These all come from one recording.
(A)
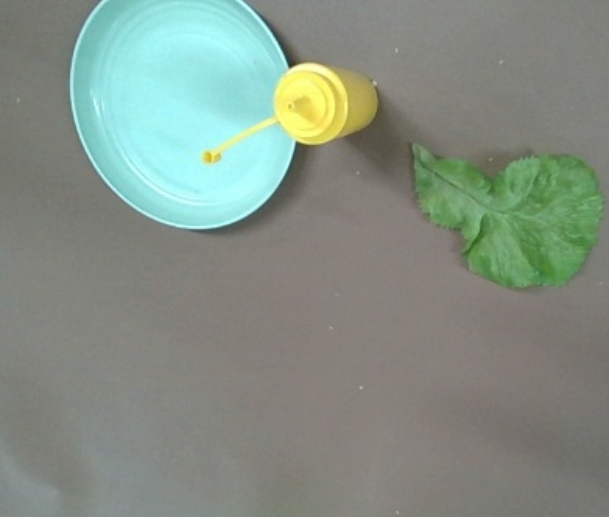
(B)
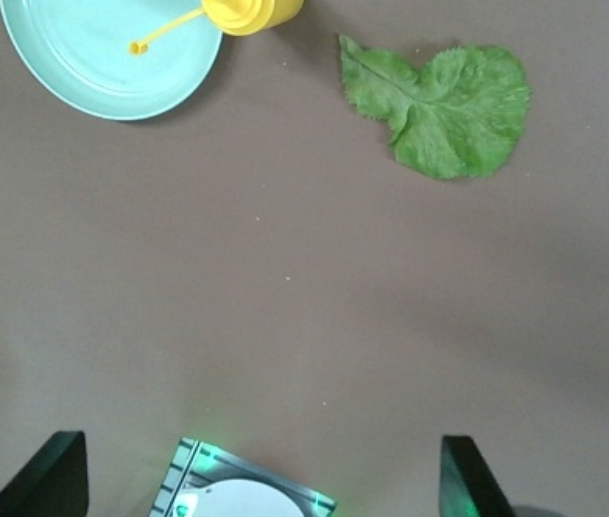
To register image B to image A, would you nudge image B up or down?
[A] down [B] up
[A]
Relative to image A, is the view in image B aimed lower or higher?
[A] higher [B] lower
[B]
